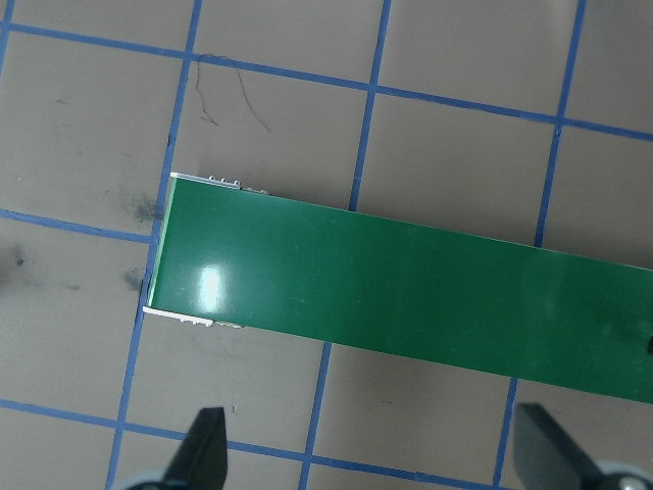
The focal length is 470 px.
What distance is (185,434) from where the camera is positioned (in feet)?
1.95

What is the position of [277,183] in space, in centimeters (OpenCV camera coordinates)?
(-7.0, -7.5, 60.2)

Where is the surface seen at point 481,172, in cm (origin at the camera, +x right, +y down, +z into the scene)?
(19.0, -9.0, 60.3)

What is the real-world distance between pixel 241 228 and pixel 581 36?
1.635 feet

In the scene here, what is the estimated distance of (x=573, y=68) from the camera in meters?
0.61

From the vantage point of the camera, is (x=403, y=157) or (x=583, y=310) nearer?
(x=583, y=310)

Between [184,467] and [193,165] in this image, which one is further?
[193,165]

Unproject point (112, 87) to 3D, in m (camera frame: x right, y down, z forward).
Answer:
(-0.281, -0.199, 0.603)

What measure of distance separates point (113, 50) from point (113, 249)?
0.26 m

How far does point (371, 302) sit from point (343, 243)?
2.89 inches

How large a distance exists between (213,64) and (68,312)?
0.37 m

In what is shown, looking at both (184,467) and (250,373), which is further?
(250,373)

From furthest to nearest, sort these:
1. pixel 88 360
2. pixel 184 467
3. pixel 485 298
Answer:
pixel 88 360
pixel 485 298
pixel 184 467

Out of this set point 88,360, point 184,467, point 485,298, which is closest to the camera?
point 184,467

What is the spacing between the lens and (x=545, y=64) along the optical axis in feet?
1.99

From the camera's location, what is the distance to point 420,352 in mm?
524

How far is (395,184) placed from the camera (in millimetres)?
602

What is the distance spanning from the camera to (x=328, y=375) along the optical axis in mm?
596

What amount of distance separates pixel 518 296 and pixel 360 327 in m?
0.18

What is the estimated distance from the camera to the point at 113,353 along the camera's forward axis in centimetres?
59.6

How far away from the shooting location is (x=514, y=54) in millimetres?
606

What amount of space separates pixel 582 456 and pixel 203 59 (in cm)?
61.2

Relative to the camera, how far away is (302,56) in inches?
23.85
